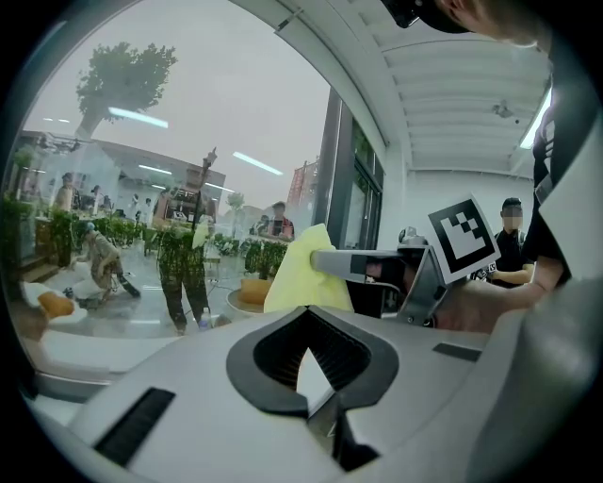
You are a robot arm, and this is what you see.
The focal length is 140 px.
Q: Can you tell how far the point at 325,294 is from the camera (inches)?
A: roughly 6.7 in
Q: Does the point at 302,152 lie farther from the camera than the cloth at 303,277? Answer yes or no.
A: yes
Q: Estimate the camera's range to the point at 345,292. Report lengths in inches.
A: roughly 6.6 in
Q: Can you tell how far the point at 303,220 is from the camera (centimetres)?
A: roughly 98.2 cm
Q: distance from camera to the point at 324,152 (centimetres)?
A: roughly 98.4 cm
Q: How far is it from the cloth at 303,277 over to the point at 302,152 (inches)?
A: roughly 38.6 in
